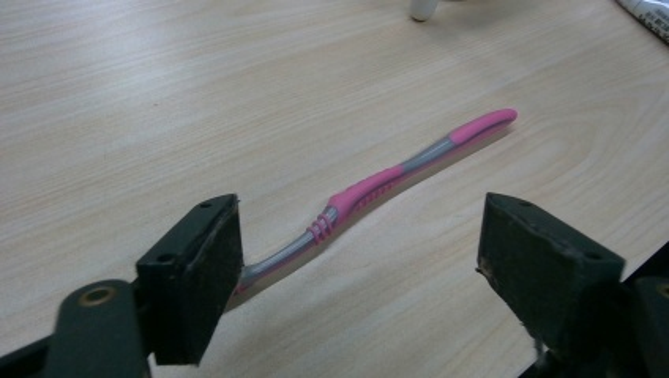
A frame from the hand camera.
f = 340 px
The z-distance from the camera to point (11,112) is 16 centimetres.
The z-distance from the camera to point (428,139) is 18 centimetres.
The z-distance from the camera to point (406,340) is 12 centimetres.
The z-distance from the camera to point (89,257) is 13 centimetres.
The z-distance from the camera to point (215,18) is 22 centimetres.
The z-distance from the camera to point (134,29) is 20 centimetres.
